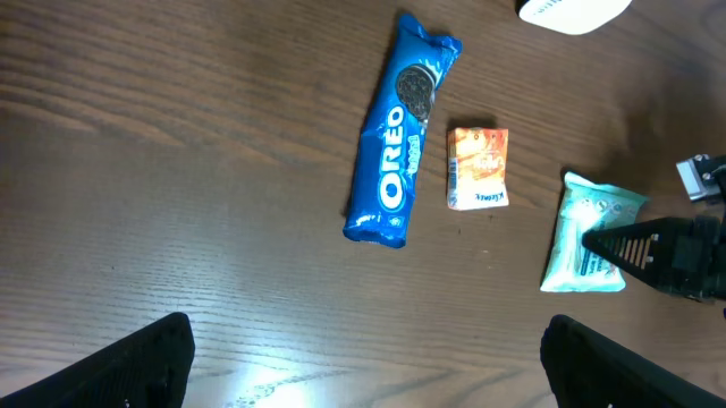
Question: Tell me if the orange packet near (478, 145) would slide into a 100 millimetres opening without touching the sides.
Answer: Yes

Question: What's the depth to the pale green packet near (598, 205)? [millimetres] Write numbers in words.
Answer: Three hundred eighty millimetres

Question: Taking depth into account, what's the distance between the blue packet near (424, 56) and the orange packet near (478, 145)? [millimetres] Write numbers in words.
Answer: Ninety-one millimetres

